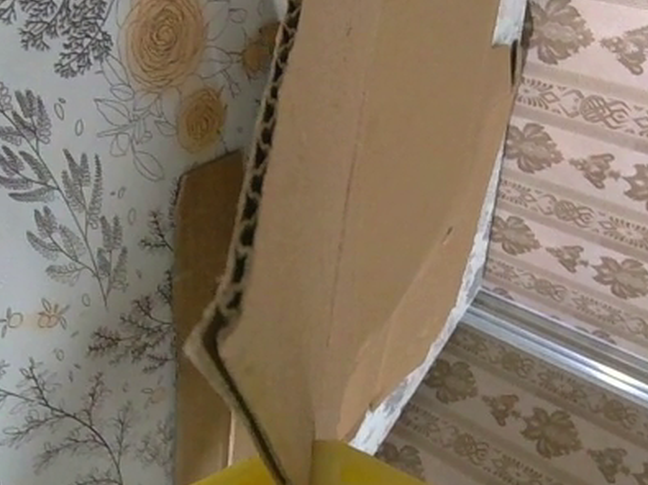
### Please report the distance between the lens and the spot at pixel [130, 467].
[A] 0.595 metres
[B] 0.316 metres
[C] 1.120 metres
[B] 0.316 metres

### I need the actual distance from the spot at pixel [522, 63] to the spot at pixel [629, 336], not the on-screen one.
[A] 0.131 metres
[B] 0.227 metres
[C] 0.680 metres
[D] 0.393 metres
[D] 0.393 metres

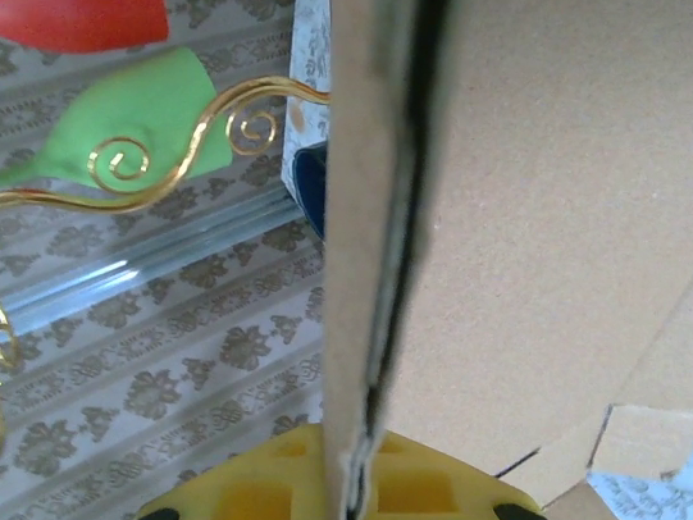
### Please report the distance between the lens and the spot at pixel [236, 427].
[A] 1.155 metres
[B] 0.201 metres
[C] 0.644 metres
[D] 0.359 metres
[C] 0.644 metres

### I need the actual distance from the spot at pixel [322, 133] to the spot at pixel [7, 155], not the on-screen one.
[A] 0.321 metres
[B] 0.174 metres
[A] 0.321 metres

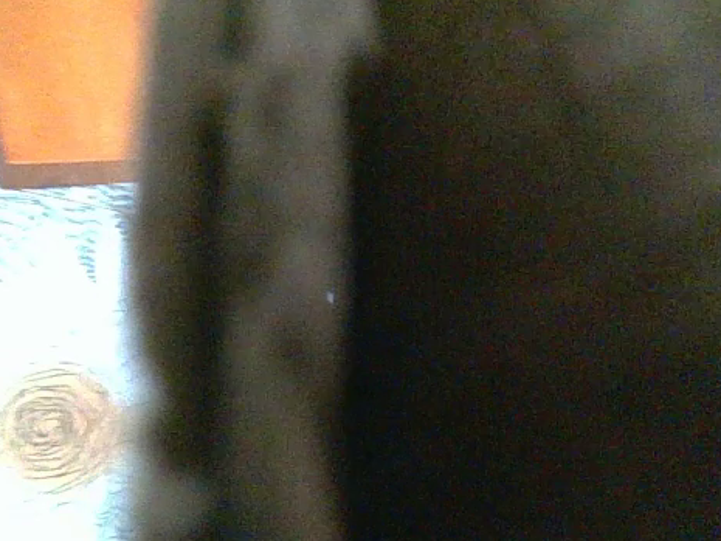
### Please report the distance between the lens and the spot at pixel [10, 149].
[A] 0.068 metres
[B] 0.108 metres
[C] 0.272 metres
[D] 0.172 metres
[D] 0.172 metres

### I need the actual distance from the spot at pixel [10, 149] to the spot at pixel [81, 472], not the on-screen one.
[A] 0.096 metres
[B] 0.364 metres
[C] 0.708 metres
[D] 0.187 metres
[A] 0.096 metres

